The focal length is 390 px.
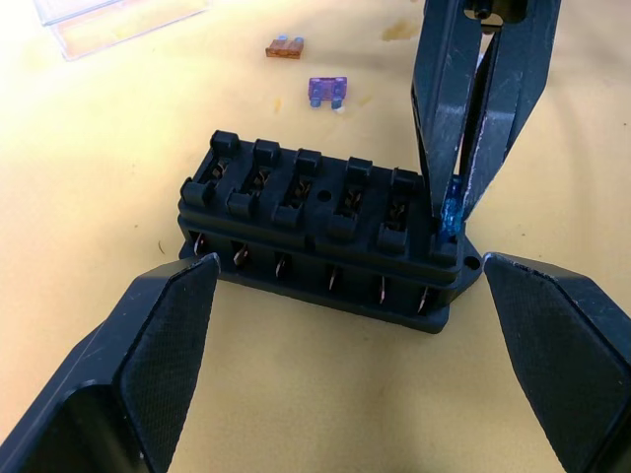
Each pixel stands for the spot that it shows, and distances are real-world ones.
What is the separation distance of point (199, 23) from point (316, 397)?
0.24 m

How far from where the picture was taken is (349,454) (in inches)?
4.44

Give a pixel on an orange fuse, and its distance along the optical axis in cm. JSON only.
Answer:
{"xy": [283, 46], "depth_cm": 22.7}

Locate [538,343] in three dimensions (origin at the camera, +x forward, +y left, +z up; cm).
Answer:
(7.8, -4.6, -2.3)

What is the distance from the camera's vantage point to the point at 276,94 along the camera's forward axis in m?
0.21

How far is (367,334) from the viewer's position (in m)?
0.13

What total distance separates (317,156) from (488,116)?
0.182ft

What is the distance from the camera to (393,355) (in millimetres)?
129

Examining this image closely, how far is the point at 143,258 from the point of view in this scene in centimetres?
15.3

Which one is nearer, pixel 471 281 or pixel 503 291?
pixel 503 291

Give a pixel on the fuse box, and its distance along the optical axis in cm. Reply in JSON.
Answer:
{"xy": [321, 231], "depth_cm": 12.3}

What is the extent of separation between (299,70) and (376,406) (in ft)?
0.58

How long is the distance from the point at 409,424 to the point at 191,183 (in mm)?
103

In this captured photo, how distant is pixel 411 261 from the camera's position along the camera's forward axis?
114 mm

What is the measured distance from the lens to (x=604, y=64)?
0.21m

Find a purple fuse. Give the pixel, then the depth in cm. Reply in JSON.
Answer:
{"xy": [329, 92], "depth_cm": 19.7}

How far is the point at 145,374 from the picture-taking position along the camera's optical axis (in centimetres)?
6.3

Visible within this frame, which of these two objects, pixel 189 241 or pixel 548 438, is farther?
pixel 189 241

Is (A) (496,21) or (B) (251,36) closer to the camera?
(A) (496,21)

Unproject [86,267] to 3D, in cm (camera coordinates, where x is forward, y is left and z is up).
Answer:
(14.9, 8.9, -1.4)
